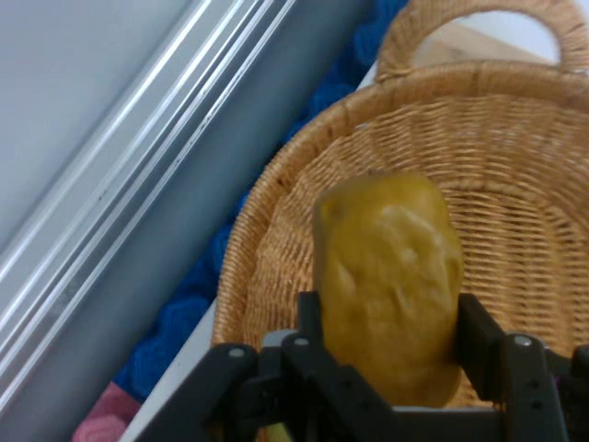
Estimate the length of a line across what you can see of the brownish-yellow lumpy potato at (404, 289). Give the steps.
Actual span ≈ 4.3 cm
Endpoints: (313, 288), (459, 290)
Span in the image = sqrt((459 - 313)^2 + (290 - 288)^2) = 146 px
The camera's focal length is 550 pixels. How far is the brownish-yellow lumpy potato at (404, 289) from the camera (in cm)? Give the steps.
Depth = focal length * actual span / span in the image = 550 * 4.3 / 146 = 16.2 cm
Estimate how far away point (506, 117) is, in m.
0.321
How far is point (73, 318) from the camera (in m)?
0.523
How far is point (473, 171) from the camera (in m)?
0.341
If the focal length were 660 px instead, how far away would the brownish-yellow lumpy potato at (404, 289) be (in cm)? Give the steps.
Depth = focal length * actual span / span in the image = 660 * 4.3 / 146 = 19.4 cm
